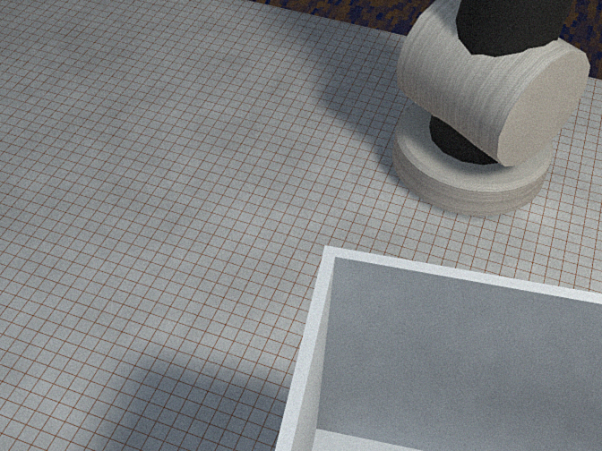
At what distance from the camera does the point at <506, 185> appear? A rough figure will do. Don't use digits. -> six hundred thirty-one millimetres
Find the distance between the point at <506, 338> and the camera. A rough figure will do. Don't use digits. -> four hundred ten millimetres
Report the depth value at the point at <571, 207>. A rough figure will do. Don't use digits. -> six hundred sixty-six millimetres
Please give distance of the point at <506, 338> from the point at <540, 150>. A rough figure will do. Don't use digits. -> two hundred seventy-two millimetres
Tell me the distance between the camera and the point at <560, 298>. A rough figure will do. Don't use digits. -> three hundred eighty-one millimetres
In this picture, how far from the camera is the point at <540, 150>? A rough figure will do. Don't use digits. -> six hundred forty-one millimetres
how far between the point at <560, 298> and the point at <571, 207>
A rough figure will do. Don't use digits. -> three hundred five millimetres
